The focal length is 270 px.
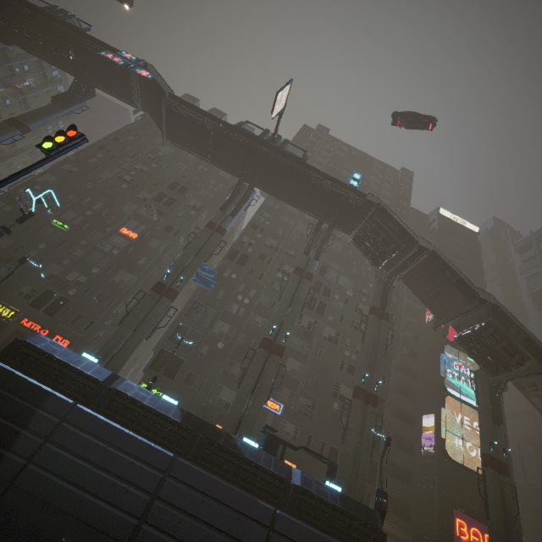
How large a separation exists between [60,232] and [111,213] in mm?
6369

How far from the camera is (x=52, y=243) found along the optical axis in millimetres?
28938

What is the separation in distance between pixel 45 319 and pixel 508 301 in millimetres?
87876

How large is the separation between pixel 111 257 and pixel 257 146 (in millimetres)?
20144

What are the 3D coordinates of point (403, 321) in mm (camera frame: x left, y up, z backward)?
(-20266, -7705, -41438)

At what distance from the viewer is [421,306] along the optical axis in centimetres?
4425

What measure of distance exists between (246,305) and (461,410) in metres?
28.3

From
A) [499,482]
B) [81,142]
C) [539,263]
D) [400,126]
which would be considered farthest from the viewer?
[539,263]

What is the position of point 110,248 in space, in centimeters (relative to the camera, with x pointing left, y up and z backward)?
(1795, 251, -3031)

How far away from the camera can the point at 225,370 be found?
2906 cm

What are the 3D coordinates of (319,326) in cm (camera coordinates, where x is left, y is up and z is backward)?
(-596, -679, -3319)

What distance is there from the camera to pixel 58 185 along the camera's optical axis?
109ft

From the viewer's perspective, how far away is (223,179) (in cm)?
4419

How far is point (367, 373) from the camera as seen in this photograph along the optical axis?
81.2 ft

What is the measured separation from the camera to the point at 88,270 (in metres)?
28.4

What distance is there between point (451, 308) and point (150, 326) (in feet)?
93.1

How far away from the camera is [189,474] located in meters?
14.0

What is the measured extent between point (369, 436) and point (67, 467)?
20121 millimetres

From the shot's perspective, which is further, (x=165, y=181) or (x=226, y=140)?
(x=165, y=181)

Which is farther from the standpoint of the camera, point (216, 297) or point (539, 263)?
point (539, 263)

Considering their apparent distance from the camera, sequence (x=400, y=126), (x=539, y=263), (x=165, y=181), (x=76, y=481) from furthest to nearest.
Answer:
(x=539, y=263) → (x=165, y=181) → (x=400, y=126) → (x=76, y=481)

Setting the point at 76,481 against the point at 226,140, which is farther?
the point at 226,140

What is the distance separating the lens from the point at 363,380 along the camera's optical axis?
2417cm
